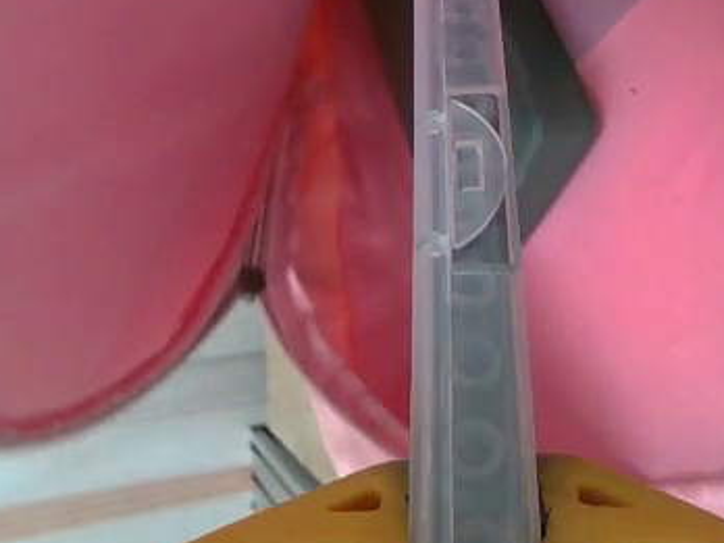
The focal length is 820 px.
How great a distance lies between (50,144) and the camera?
19.1cm

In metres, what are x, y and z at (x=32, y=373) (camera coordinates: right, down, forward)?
(-0.084, 0.026, 0.228)

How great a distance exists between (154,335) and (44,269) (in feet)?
0.180

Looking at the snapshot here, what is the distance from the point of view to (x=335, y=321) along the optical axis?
0.905 ft

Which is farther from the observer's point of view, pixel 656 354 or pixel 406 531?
pixel 656 354

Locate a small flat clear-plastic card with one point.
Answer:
(467, 250)

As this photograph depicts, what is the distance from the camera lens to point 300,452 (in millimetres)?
675

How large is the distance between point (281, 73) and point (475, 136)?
0.538ft

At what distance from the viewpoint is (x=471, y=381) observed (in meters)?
0.078

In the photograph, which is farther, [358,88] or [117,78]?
[358,88]

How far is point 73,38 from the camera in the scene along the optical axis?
177 millimetres

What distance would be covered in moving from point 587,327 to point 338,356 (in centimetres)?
8.1

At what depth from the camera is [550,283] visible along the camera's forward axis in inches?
9.68

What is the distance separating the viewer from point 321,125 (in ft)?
1.000

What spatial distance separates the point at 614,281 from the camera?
219 mm

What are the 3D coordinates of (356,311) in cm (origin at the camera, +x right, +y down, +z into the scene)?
(-0.1, 1.3, 27.7)

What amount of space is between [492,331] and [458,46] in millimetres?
37

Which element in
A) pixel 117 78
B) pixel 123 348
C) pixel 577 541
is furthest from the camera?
pixel 123 348
